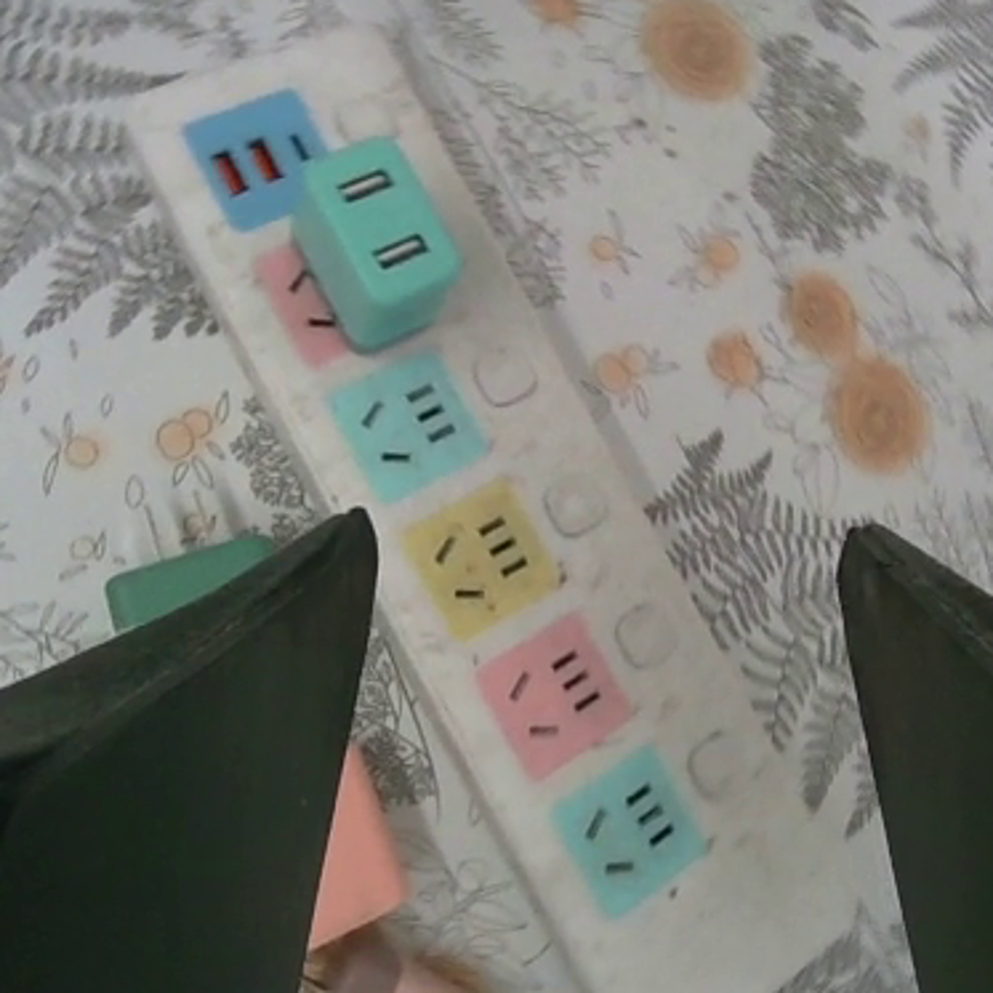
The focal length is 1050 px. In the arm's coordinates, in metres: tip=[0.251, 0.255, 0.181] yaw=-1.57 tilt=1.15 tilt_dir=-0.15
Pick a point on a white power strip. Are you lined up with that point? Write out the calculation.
White power strip: at (563, 658)
Going straight down, the gripper lands at: (444, 607)
Error right in the picture ≈ 0.033 m
Error up in the picture ≈ -0.013 m
Picture right, in the arm's axes = (cos(yaw), sin(yaw)) = (cos(-1.57), sin(-1.57)) = (0.001, -1.000)
Picture up, in the arm's axes = (-sin(yaw), cos(yaw)) = (1.000, 0.001)
Move = error right · picture right + error up · picture up = 0.033 · (0.001, -1.000) + (-0.013) · (1.000, 0.001) = (-0.013, -0.033) m
Target = tip + move = (0.251, 0.255) + (-0.013, -0.033) = (0.238, 0.222) m
Length of the move = √((-0.013)² + (-0.033)²) = 0.035 m
Lined up (within 0.02 m)? 0.035 ≥ 0.02, so no
